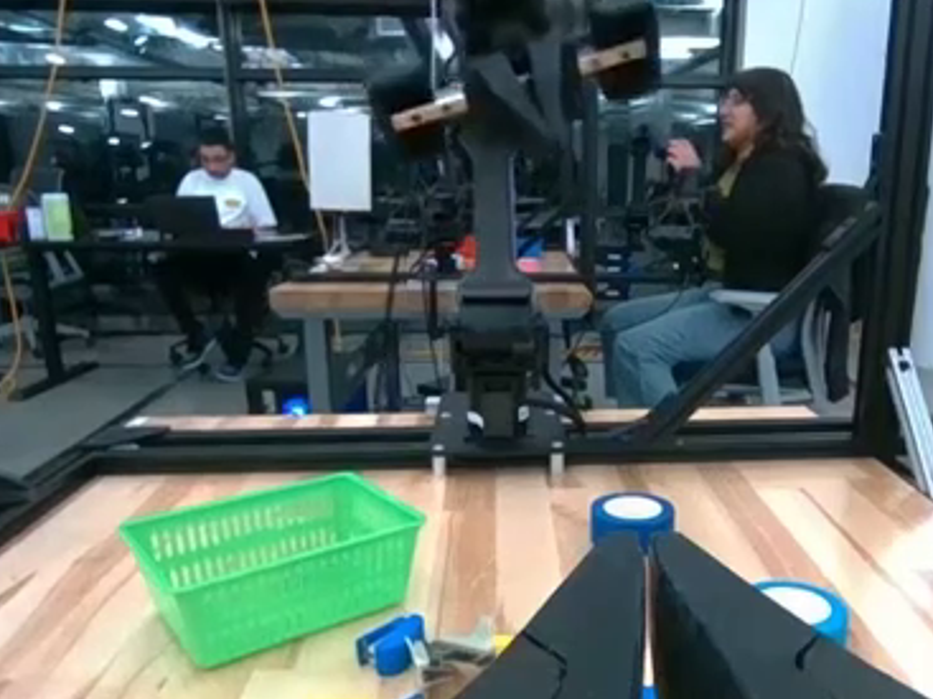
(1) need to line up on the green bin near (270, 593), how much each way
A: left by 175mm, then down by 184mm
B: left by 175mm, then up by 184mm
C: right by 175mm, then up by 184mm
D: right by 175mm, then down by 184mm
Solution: A
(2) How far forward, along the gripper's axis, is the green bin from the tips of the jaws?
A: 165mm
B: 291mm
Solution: B
